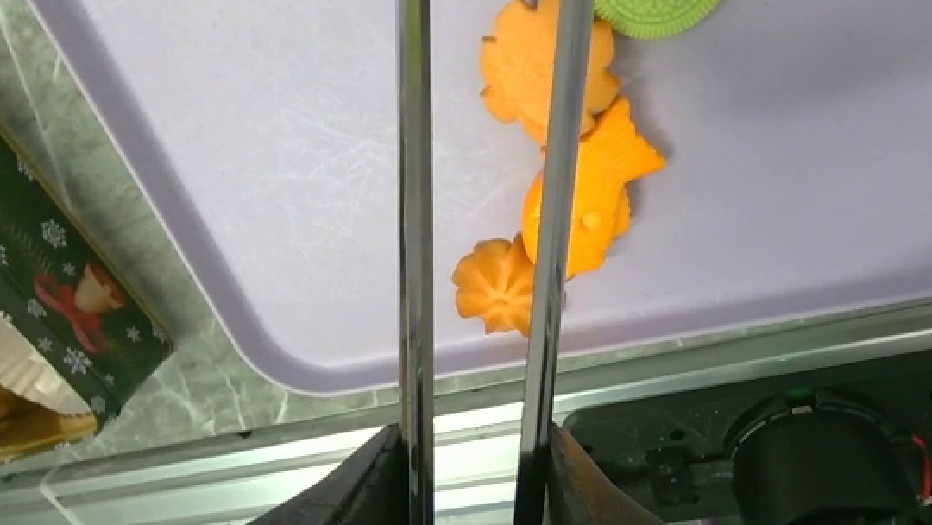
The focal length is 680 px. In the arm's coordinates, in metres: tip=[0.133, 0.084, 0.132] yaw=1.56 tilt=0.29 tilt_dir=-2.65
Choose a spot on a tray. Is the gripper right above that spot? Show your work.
Tray: at (843, 118)
Where the gripper would land: (530, 232)
Offset right in the picture ≈ 0.099 m
Offset up in the picture ≈ 0.038 m
Picture right, in the arm's axes = (cos(yaw), sin(yaw)) = (cos(1.56), sin(1.56)) = (0.011, 1.000)
Picture up, in the arm's axes = (-sin(yaw), cos(yaw)) = (-1.000, 0.011)
Move = offset right × picture right + offset up × picture up = 0.099 × (0.011, 1.000) + 0.038 × (-1.000, 0.011) = (-0.037, 0.099) m
Target = tip + move = (0.133, 0.084) + (-0.037, 0.099) = (0.096, 0.183) m
Length of the move = √((-0.037)² + 0.099²) = 0.106 m
Lined up (within 0.02 m)? 0.106 ≥ 0.02, so no
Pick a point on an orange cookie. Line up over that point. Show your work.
Orange cookie: at (494, 275)
Where the gripper would land: (530, 232)
Offset right in the picture ≈ -0.014 m
Offset up in the picture ≈ -0.021 m
Picture right, in the arm's axes = (cos(yaw), sin(yaw)) = (cos(1.56), sin(1.56)) = (0.011, 1.000)
Picture up, in the arm's axes = (-sin(yaw), cos(yaw)) = (-1.000, 0.011)
Move = offset right × picture right + offset up × picture up = -0.014 × (0.011, 1.000) + (-0.021) × (-1.000, 0.011) = (0.021, -0.014) m
Target = tip + move = (0.133, 0.084) + (0.021, -0.014) = (0.154, 0.070) m
Length of the move = √(0.021² + (-0.014)²) = 0.025 m
Already lined up (within 0.02 m)? 0.025 ≥ 0.02, so no
